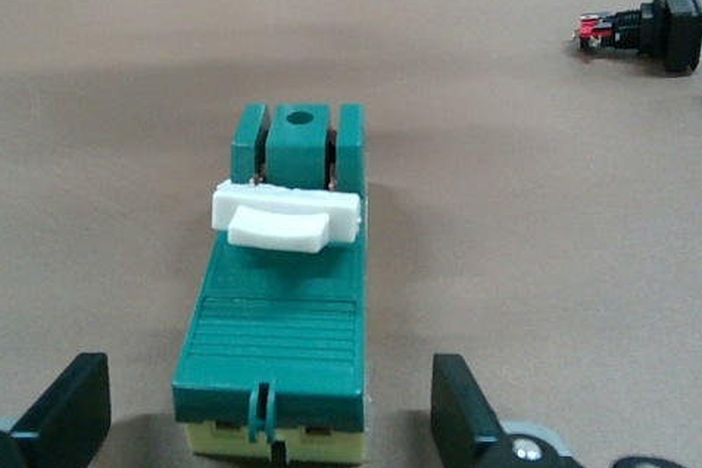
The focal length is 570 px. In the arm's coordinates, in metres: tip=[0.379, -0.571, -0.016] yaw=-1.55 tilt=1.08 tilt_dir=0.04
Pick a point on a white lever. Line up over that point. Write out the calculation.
White lever: pixel (286, 218)
Spot straight below the gripper: (269, 389)
Gap right in the picture ≈ 0.007 m
Gap up in the picture ≈ 0.019 m
Picture right, in the arm's axes = (cos(yaw), sin(yaw)) = (cos(-1.55), sin(-1.55)) = (0.021, -1.000)
Picture up, in the arm's axes = (-sin(yaw), cos(yaw)) = (1.000, 0.021)
Move = gap right * picture right + gap up * picture up = 0.007 * (0.021, -1.000) + 0.019 * (1.000, 0.021) = (0.019, -0.007) m
Goal = tip + move = (0.379, -0.571) + (0.019, -0.007) = (0.398, -0.578) m
Distance to move = sqrt(0.019^2 + (-0.007)^2) = 0.02025 m
Lined up before moving (within 0.02 m)? 0.02025 >= 0.02, so no
